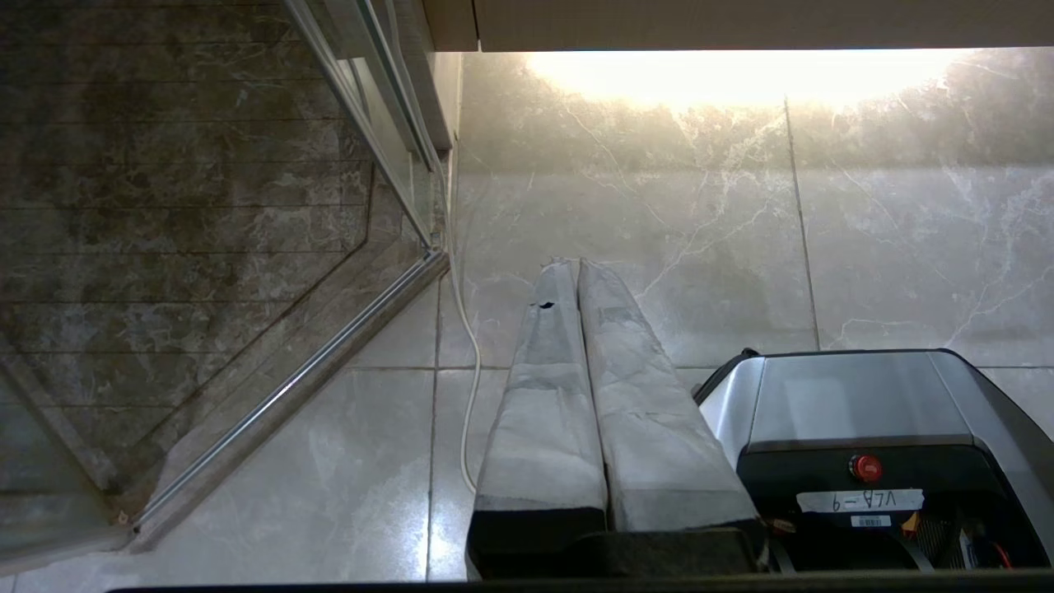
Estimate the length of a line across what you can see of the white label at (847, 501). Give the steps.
Physical size ≈ 12.8 cm
Edge pixels: (798, 503), (923, 499)
Apparent size = √((923 - 798)² + (503 - 499)²) = 125 px
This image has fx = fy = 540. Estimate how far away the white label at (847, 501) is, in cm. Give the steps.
Distance from the camera = focal length · physical size / apparent size = 540 · 12.8 / 125 = 55.3 cm
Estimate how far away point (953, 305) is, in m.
0.828
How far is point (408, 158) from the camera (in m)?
0.698
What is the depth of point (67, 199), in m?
0.870
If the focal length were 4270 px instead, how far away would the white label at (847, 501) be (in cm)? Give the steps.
Distance from the camera = focal length · physical size / apparent size = 4270 · 12.8 / 125 = 437.2 cm
